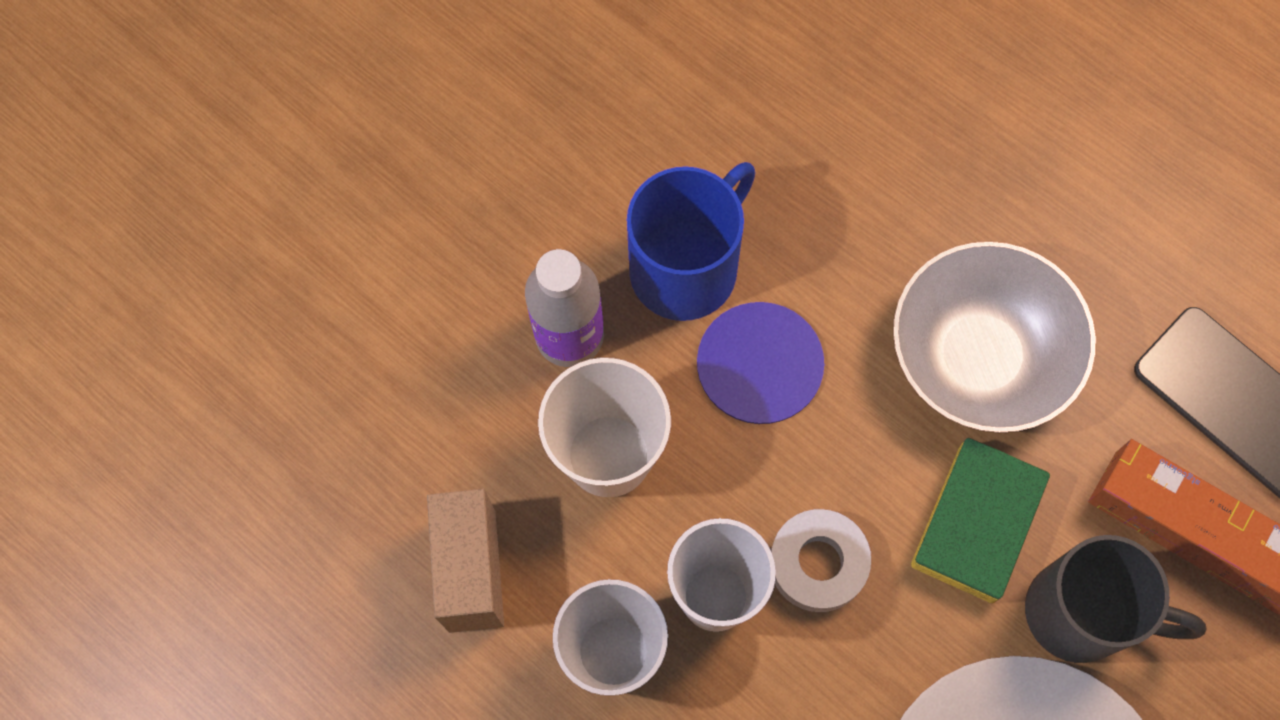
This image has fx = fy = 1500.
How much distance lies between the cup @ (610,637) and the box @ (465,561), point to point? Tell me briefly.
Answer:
Straight-line distance, the cup @ (610,637) to the box @ (465,561): 12.5 cm.
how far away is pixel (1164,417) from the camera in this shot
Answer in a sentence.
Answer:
The picture puts pixel (1164,417) at a depth of 110.1 cm.
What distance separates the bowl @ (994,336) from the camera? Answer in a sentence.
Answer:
The bowl @ (994,336) appears at a camera distance of 111.8 cm.
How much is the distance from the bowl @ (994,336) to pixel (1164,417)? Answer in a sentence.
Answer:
The Euclidean distance from the bowl @ (994,336) to pixel (1164,417) measures 13.6 cm.
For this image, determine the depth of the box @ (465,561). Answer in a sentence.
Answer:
The distance from the camera to the box @ (465,561) comes out to 99.9 cm.
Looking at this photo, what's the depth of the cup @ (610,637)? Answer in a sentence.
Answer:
The cup @ (610,637) appears at a camera distance of 105.2 cm.
